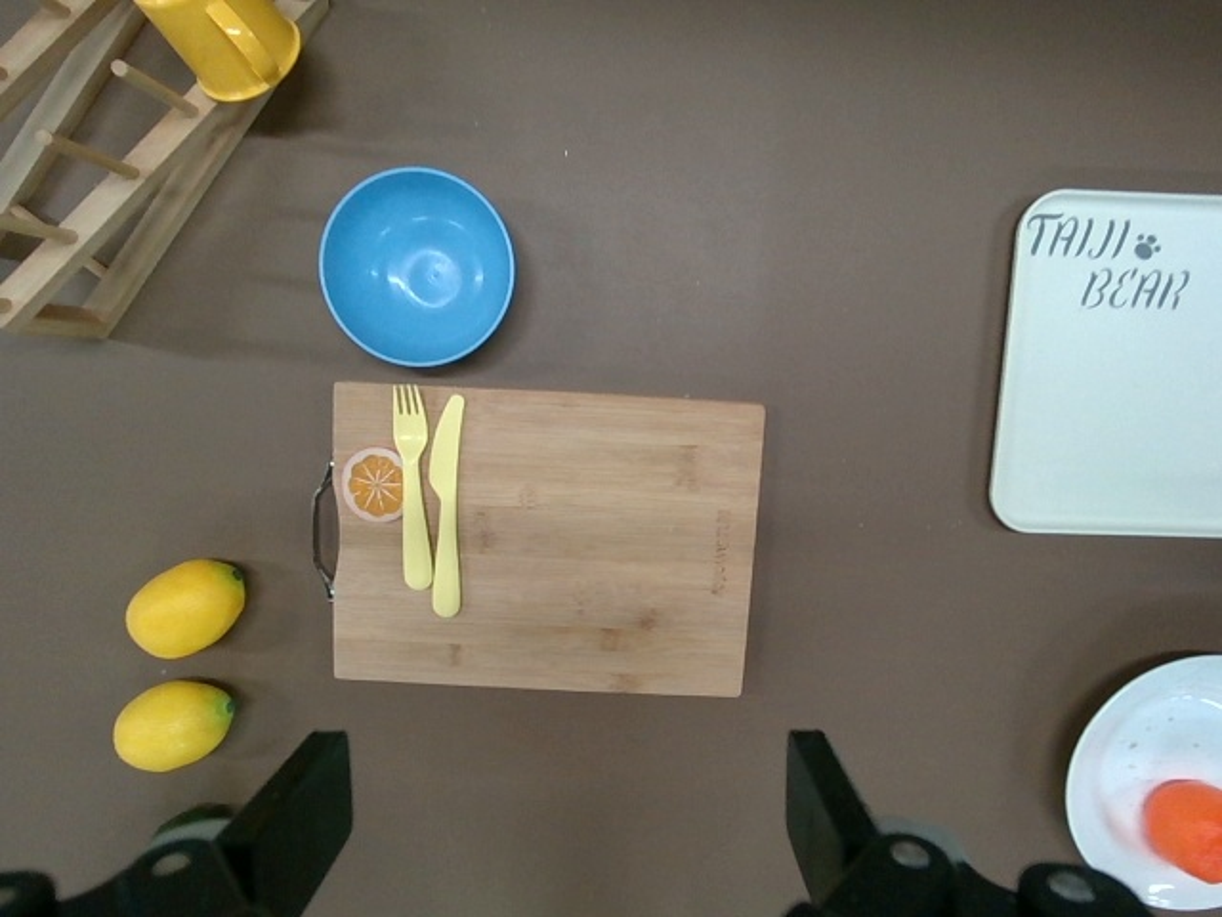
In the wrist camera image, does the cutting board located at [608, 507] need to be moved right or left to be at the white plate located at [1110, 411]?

right

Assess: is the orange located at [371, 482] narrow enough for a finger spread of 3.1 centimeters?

no

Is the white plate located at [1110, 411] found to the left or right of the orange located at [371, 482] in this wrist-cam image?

right

